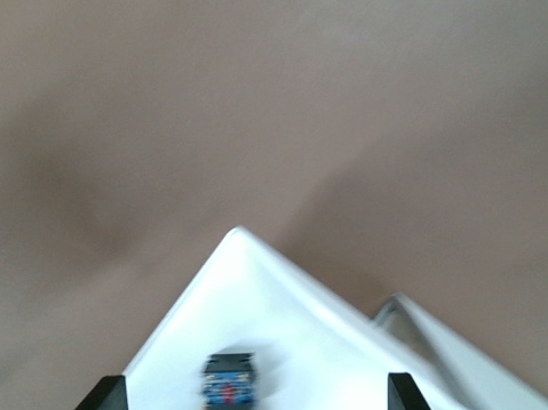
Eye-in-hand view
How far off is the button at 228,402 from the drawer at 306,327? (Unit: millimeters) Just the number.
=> 76
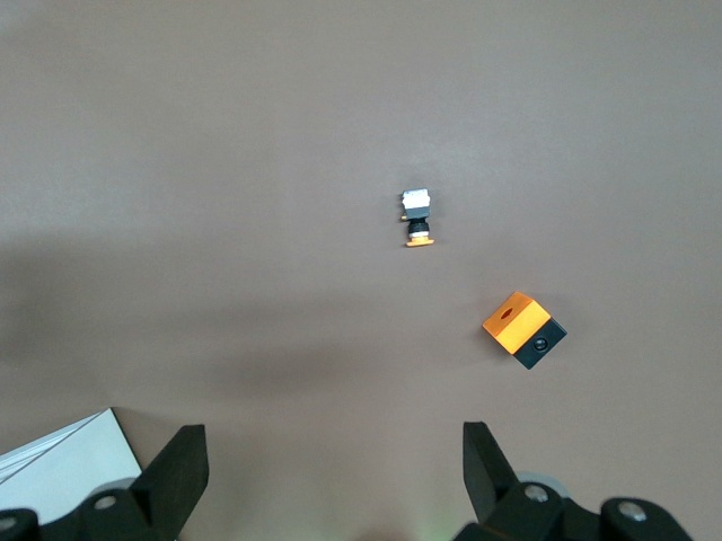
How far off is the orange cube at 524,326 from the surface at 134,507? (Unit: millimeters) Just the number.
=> 533
